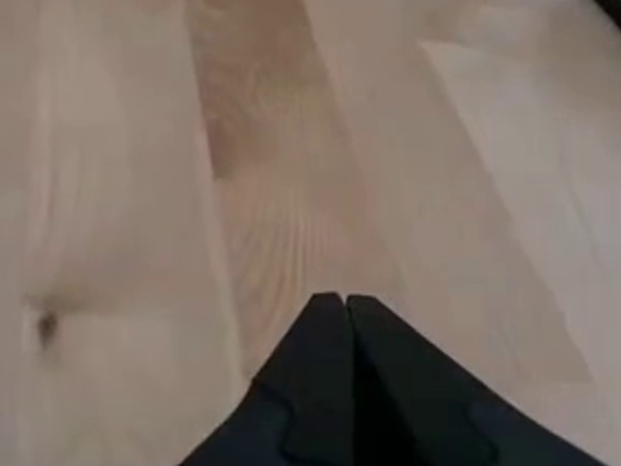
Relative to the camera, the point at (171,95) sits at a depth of 0.195 metres.
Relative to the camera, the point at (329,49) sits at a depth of 0.240 metres.
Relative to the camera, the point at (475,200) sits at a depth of 0.211 metres.
